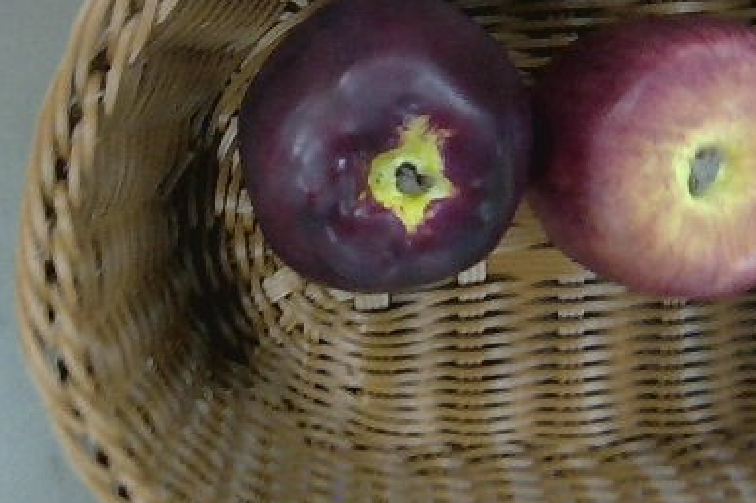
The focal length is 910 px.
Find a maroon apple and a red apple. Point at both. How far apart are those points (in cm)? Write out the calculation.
Maroon apple: at (384, 120), depth ≈ 21.8 cm
Red apple: at (688, 169), depth ≈ 22.7 cm
Difference across the image ≈ 7.8 cm
Depth difference = 22.7 - 21.8 = 0.9 cm
Distance = √(difference across the image² + depth difference²) = √(7.8² + 0.9²) = 7.9 cm
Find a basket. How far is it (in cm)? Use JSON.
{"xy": [384, 478], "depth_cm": 30.1}
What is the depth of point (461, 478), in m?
0.304
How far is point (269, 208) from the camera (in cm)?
23.5
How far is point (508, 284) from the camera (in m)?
0.298
